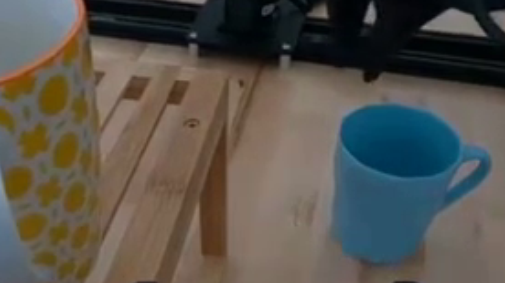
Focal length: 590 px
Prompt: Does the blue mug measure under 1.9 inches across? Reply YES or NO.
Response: NO

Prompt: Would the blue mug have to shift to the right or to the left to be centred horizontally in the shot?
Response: left

